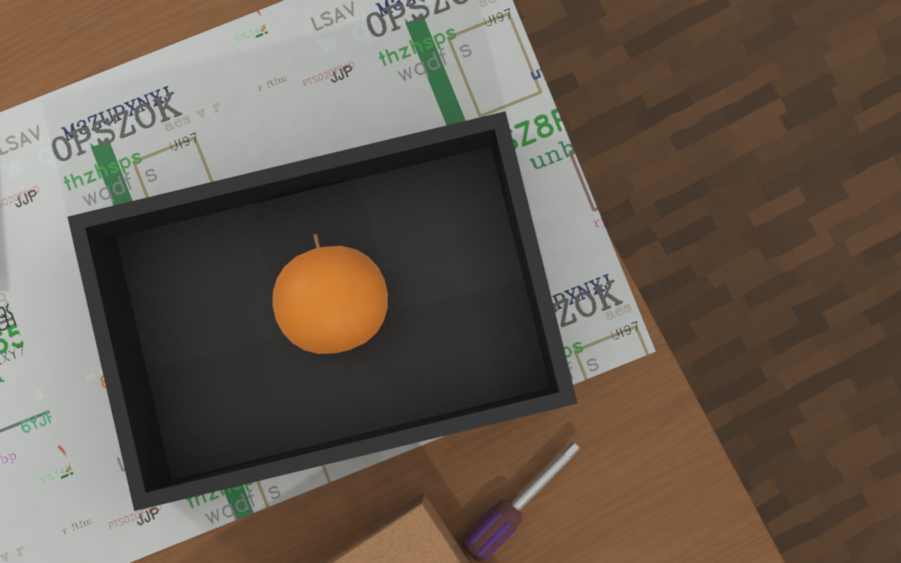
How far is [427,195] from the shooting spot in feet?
2.79

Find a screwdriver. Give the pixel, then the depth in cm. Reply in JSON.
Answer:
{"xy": [509, 512], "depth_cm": 82.1}

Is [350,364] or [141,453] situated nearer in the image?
[141,453]

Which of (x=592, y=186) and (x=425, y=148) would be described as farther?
(x=592, y=186)

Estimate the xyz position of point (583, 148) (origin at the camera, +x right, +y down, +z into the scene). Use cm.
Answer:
(19.5, -19.5, 172.0)

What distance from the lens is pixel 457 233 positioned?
84.9cm

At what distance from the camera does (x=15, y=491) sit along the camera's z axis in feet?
2.77

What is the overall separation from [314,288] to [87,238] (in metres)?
0.16

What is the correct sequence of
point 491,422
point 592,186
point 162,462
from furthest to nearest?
point 592,186
point 162,462
point 491,422

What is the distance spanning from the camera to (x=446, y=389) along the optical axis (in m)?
0.84

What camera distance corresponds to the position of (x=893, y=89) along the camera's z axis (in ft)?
5.66

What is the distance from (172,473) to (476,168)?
31.1cm

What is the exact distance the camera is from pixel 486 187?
851mm

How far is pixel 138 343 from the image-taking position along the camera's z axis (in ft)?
2.75

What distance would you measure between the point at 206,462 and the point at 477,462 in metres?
0.20

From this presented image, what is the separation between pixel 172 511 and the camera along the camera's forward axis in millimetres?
843

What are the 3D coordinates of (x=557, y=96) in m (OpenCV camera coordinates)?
(0.158, -0.273, 1.724)

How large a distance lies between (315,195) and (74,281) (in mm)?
186
